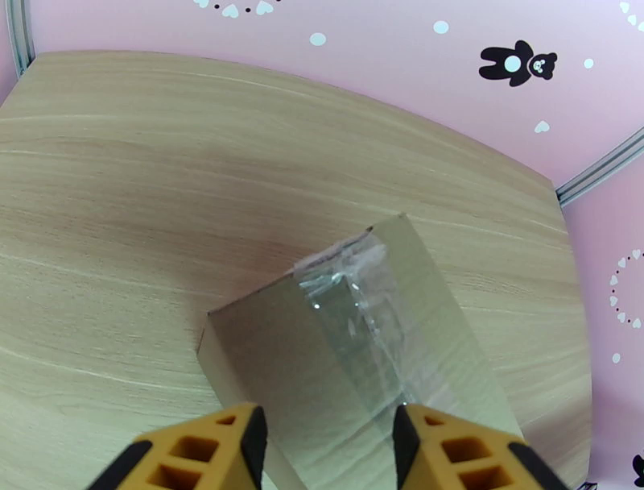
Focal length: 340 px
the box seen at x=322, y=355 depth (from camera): 15.1 cm
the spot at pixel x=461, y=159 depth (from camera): 52.8 cm
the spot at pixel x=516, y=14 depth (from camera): 32.3 cm
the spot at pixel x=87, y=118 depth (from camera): 30.5 cm
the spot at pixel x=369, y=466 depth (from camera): 13.6 cm
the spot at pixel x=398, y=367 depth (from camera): 15.9 cm
